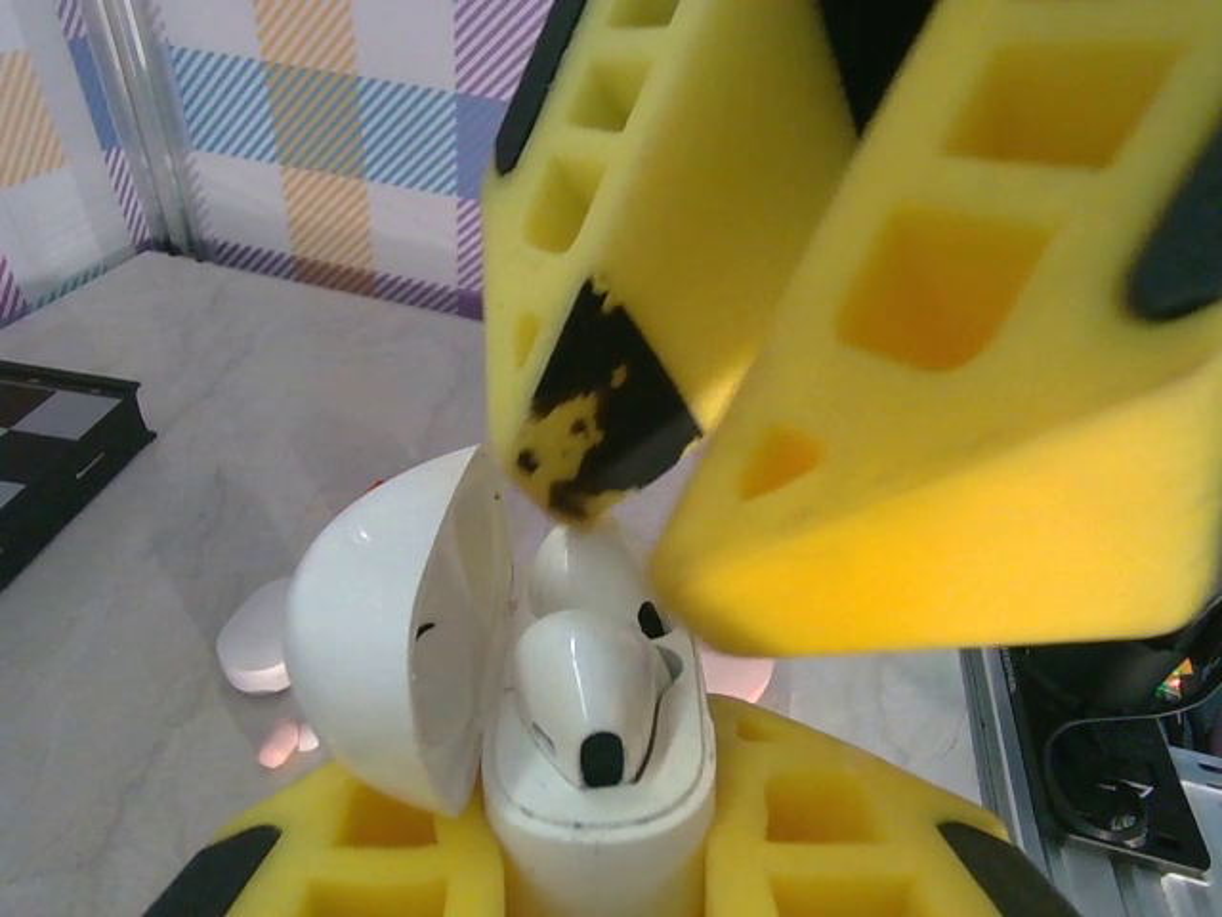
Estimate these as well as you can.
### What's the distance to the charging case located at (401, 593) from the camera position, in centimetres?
5.6 centimetres

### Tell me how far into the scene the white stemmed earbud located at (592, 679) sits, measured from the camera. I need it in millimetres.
61 millimetres

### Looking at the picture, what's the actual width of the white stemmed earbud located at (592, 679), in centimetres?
1.3 centimetres

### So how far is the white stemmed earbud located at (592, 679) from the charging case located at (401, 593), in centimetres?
1.7 centimetres

